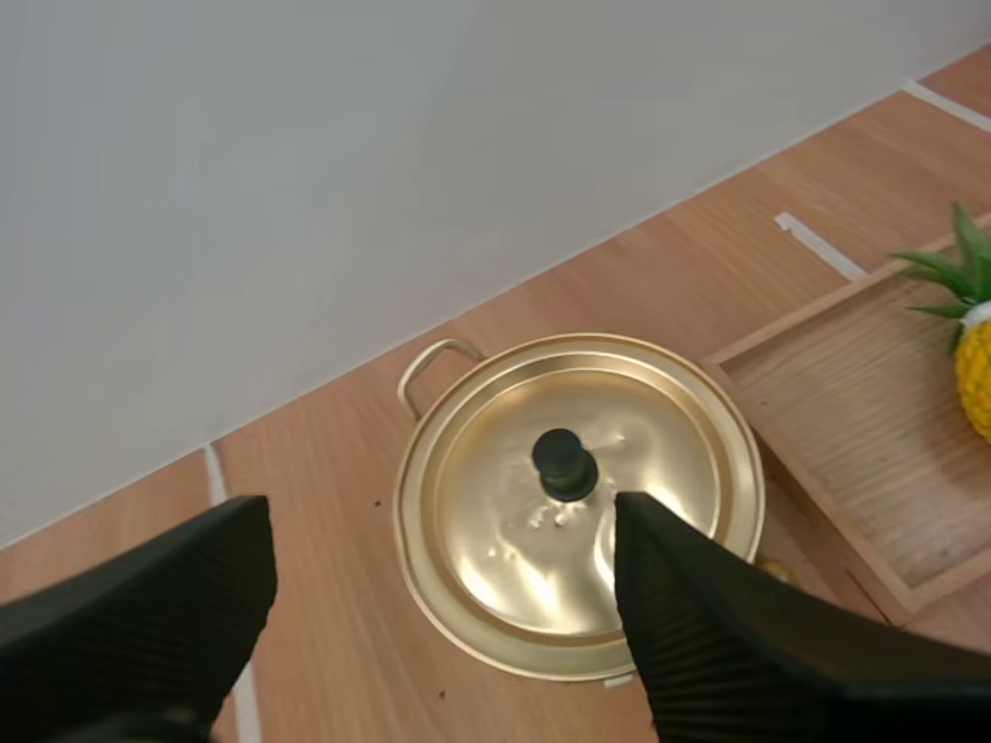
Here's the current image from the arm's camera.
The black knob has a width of 25 mm.
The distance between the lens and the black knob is 255 mm.
